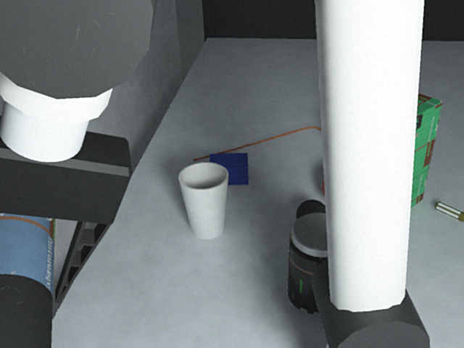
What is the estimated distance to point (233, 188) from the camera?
3.373ft

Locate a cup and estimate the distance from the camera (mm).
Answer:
(206, 200), 843 mm

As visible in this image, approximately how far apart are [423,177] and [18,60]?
81.6 cm

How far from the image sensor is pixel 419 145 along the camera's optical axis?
0.87m

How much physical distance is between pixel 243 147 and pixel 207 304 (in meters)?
0.46

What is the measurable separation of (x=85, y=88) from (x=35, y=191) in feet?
0.40

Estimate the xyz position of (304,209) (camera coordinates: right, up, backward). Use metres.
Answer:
(0.123, -0.060, -0.882)

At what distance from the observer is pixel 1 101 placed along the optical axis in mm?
794

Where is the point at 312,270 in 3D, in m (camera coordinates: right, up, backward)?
(0.109, -0.131, -0.701)

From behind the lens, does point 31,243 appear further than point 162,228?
No

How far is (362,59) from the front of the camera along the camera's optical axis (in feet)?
1.10

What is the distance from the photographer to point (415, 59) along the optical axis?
348 mm

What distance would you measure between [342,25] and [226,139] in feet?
2.84

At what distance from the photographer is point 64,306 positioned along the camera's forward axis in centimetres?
78.4

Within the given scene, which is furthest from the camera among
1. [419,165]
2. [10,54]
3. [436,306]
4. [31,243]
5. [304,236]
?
[419,165]

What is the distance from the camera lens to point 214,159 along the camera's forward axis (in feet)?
3.41

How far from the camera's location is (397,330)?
46.1 cm

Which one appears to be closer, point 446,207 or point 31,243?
point 31,243
